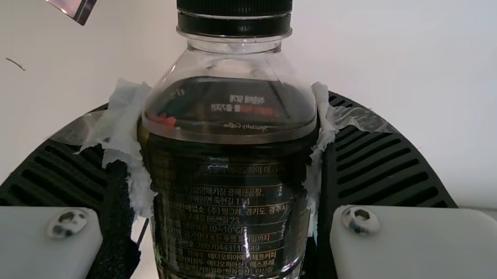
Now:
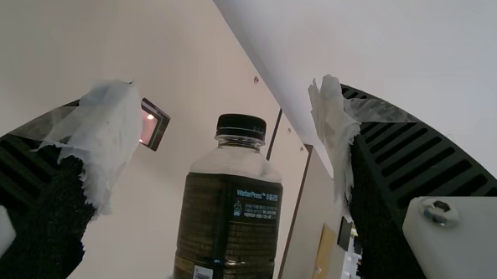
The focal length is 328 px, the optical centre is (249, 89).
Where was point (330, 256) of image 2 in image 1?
hidden
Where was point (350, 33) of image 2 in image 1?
out of view
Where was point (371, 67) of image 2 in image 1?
out of view
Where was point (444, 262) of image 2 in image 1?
on the gripper
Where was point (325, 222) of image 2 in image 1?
hidden
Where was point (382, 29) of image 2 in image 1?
out of view
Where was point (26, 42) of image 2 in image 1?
out of view
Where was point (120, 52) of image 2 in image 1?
out of view
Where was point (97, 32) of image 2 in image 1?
out of view
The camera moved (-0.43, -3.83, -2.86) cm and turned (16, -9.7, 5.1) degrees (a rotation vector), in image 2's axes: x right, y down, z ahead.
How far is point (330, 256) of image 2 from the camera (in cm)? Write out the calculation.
Same point in image 1: hidden, so can't triangulate
Depth: about 158.0 cm
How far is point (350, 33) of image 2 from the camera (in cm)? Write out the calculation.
Same point in image 1: out of view, so can't triangulate
Depth: about 55.8 cm
